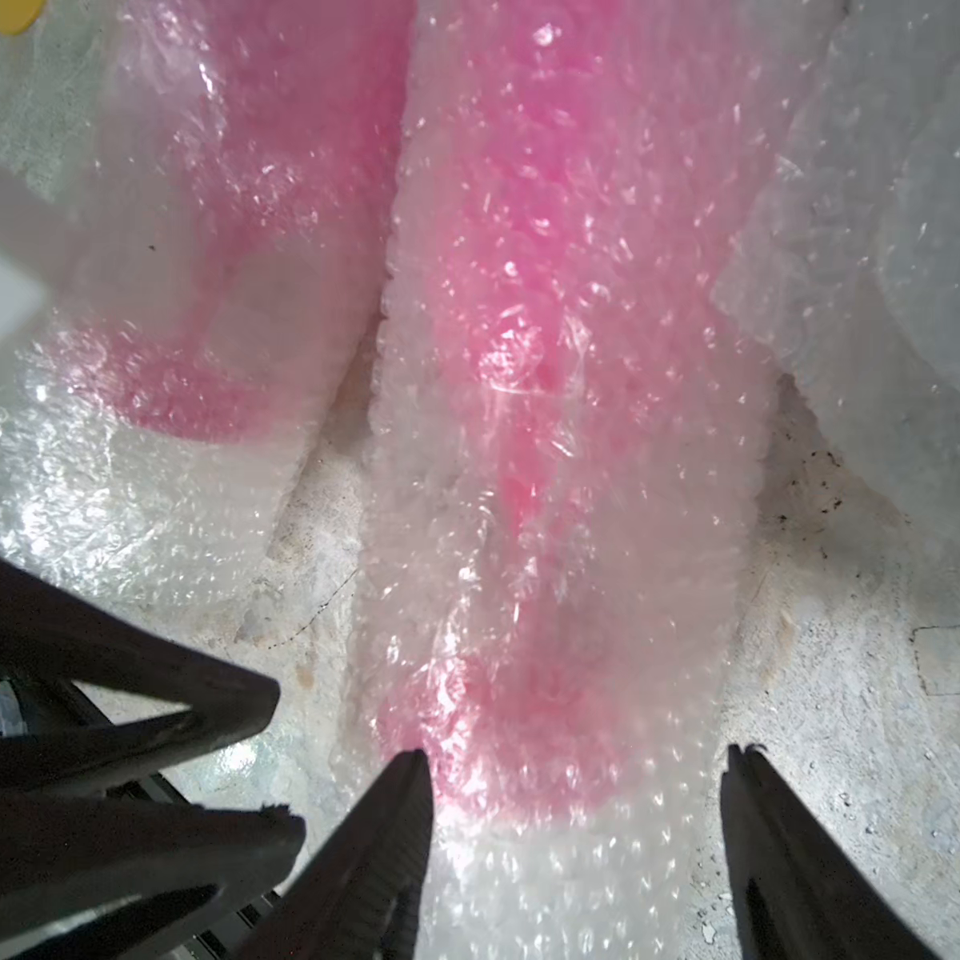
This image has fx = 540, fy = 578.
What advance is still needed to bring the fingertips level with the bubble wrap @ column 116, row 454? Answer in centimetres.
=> ~9.9 centimeters.
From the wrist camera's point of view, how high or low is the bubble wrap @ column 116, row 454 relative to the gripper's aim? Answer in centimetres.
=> 1.4 centimeters up.
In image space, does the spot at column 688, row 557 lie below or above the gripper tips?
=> Above.
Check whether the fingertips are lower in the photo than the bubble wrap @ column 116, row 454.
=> Yes.
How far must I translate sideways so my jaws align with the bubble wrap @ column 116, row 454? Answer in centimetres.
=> 14.9 centimeters left.
